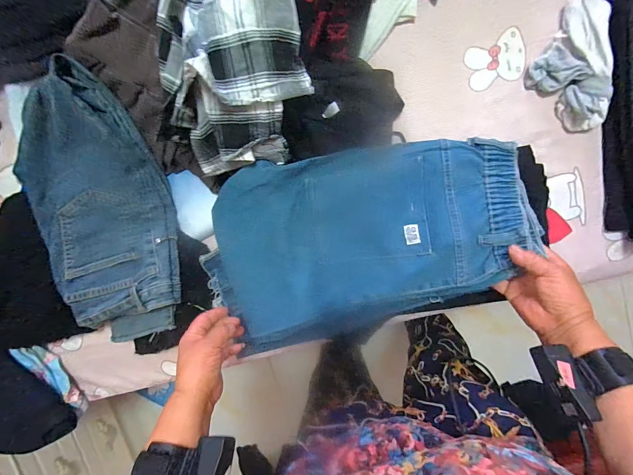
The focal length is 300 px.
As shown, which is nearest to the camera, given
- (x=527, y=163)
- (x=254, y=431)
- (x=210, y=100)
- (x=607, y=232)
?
(x=210, y=100)

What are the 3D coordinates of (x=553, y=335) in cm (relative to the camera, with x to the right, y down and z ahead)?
(27.2, 11.1, 34.7)

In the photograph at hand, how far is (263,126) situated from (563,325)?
1.402 ft

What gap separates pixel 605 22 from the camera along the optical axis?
44.4cm

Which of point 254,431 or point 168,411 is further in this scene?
point 254,431

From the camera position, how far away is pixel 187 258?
50.0 centimetres

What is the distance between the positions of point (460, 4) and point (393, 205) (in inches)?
13.32

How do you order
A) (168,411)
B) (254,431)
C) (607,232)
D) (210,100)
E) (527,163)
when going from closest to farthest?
1. (168,411)
2. (210,100)
3. (527,163)
4. (607,232)
5. (254,431)

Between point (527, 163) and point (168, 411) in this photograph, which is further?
point (527, 163)

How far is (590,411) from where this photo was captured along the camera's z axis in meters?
0.282

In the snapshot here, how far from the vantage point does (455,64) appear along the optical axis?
1.623 ft

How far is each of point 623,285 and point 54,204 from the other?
5.051 ft

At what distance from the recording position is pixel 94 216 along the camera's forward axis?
1.637 feet

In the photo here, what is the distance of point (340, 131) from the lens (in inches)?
18.02

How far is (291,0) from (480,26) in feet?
1.058

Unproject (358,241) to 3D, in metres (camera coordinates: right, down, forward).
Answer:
(0.065, 0.006, 0.467)

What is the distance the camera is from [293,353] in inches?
49.42

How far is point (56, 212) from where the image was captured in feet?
1.611

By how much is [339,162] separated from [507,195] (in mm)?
236

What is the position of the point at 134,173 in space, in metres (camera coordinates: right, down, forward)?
(-0.290, -0.102, 0.485)

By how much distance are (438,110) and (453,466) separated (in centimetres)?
48.4

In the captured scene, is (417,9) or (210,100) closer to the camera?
(210,100)

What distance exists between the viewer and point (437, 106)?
19.77 inches
